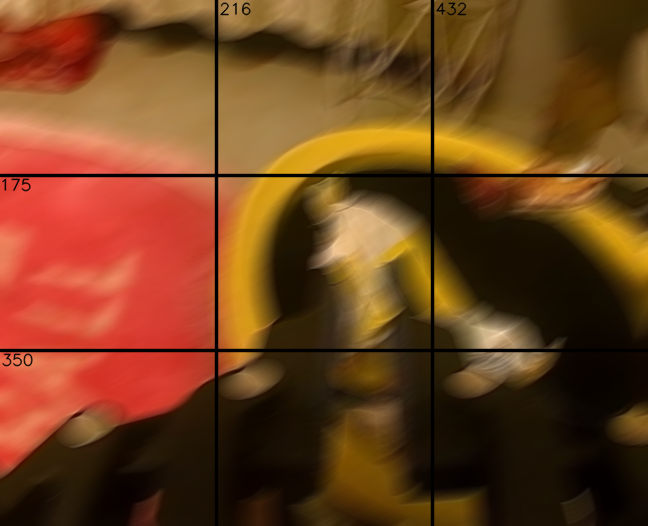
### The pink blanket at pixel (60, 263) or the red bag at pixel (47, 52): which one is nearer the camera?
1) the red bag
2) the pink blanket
2

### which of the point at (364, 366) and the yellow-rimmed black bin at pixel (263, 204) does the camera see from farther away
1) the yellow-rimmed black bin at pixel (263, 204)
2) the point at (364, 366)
1

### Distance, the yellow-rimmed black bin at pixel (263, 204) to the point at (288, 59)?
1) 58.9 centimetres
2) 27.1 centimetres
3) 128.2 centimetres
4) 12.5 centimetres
3

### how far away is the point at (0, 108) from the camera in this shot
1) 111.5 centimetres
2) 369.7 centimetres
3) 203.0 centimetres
1

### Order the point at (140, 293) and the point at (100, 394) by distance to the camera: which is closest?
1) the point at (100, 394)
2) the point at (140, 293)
1

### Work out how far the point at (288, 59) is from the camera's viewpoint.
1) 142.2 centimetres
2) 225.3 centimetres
1

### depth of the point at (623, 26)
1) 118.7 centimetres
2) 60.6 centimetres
1

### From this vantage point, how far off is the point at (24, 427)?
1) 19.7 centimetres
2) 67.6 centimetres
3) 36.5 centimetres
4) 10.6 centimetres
1

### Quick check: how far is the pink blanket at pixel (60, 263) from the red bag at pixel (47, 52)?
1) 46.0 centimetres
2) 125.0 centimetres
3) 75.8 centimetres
2

